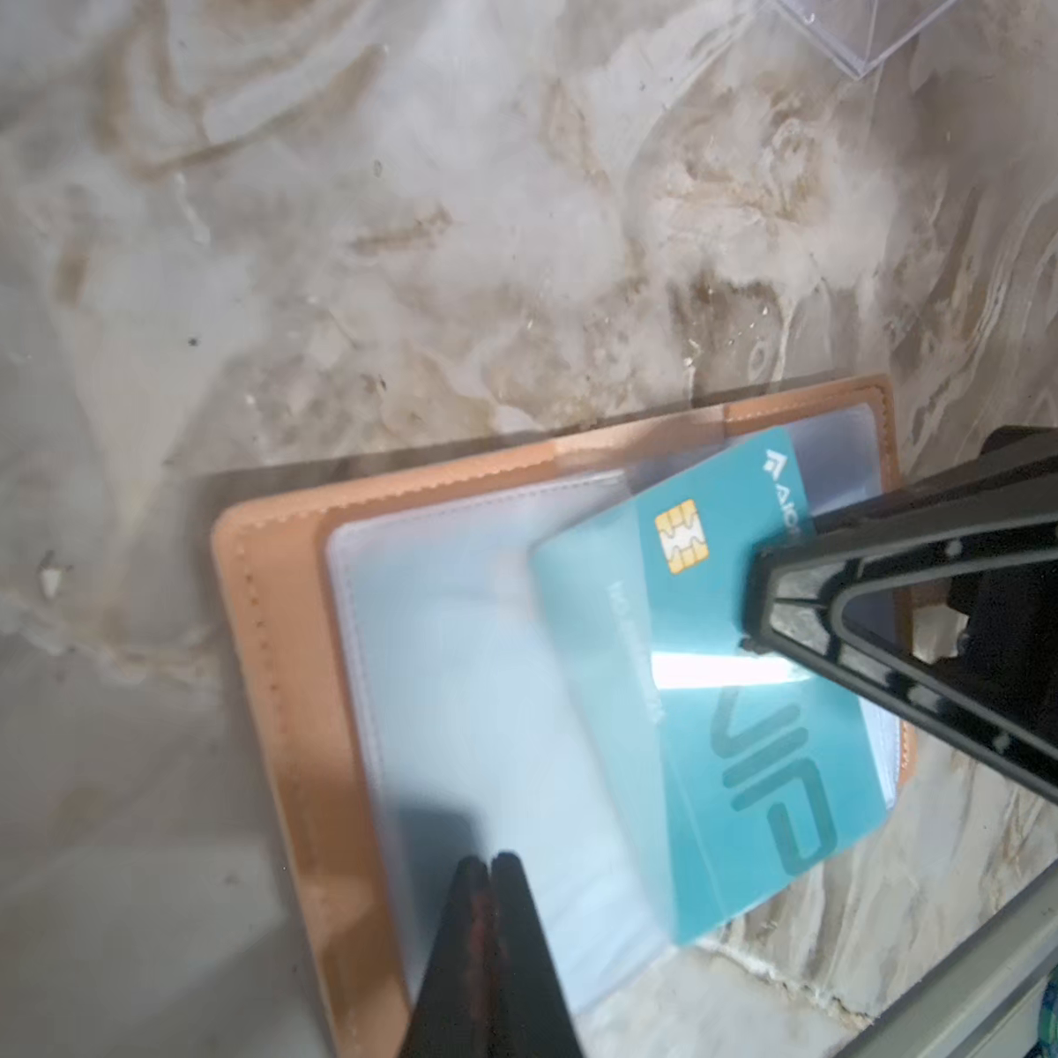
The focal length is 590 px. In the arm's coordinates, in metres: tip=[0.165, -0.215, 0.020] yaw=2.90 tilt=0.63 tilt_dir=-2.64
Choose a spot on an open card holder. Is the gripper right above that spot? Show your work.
Open card holder: at (293, 733)
Where the gripper would land: (444, 856)
Error right in the picture ~ -0.026 m
Error up in the picture ~ 0.026 m
Picture right, in the arm's axes = (cos(yaw), sin(yaw)) = (cos(2.90), sin(2.90)) = (-0.971, 0.239)
Picture up, in the arm's axes = (-sin(yaw), cos(yaw)) = (-0.239, -0.971)
Move = error right * picture right + error up * picture up = -0.026 * (-0.971, 0.239) + 0.026 * (-0.239, -0.971) = (0.019, -0.031) m
New position = tip + move = (0.165, -0.215) + (0.019, -0.031) = (0.184, -0.246) m
Length of the move = sqrt(0.019**2 + (-0.031)**2) = 0.036 m
Lined up (within 0.02 m)? 0.036 >= 0.02, so no
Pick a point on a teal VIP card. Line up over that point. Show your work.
Teal VIP card: at (707, 733)
Where the gripper would land: (444, 856)
Error right in the picture ~ 0.051 m
Error up in the picture ~ 0.016 m
Picture right, in the arm's axes = (cos(yaw), sin(yaw)) = (cos(2.90), sin(2.90)) = (-0.971, 0.239)
Picture up, in the arm's axes = (-sin(yaw), cos(yaw)) = (-0.239, -0.971)
Move = error right * picture right + error up * picture up = 0.051 * (-0.971, 0.239) + 0.016 * (-0.239, -0.971) = (-0.053, -0.003) m
New position = tip + move = (0.165, -0.215) + (-0.053, -0.003) = (0.112, -0.218) m
Length of the move = sqrt((-0.053)**2 + (-0.003)**2) = 0.053 m
Already lined up (within 0.02 m)? 0.053 >= 0.02, so no
